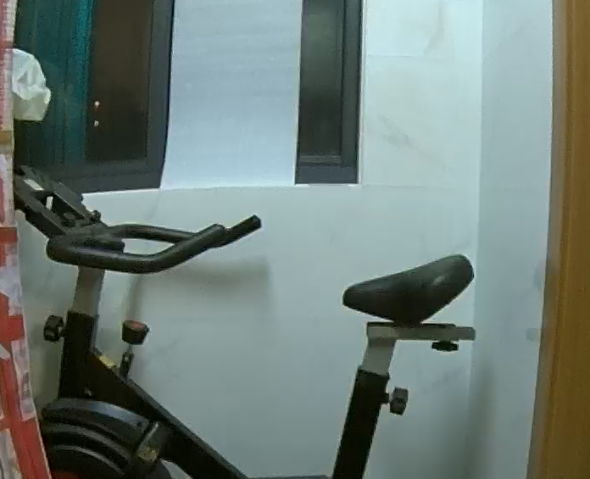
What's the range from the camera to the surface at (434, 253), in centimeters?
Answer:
~142.5 centimeters
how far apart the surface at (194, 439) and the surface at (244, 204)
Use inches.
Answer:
~21.5 inches
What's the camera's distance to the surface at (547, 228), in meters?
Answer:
~0.863 meters
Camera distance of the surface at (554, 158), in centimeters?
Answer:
~83.0 centimeters
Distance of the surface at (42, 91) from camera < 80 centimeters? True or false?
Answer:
false
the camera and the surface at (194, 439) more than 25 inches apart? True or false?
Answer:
true
